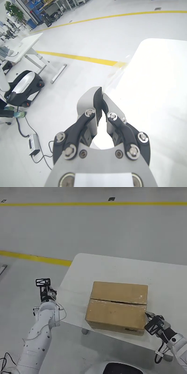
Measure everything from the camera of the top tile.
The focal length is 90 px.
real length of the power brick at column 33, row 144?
27.9 centimeters
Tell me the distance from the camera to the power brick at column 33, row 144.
104.2 centimeters
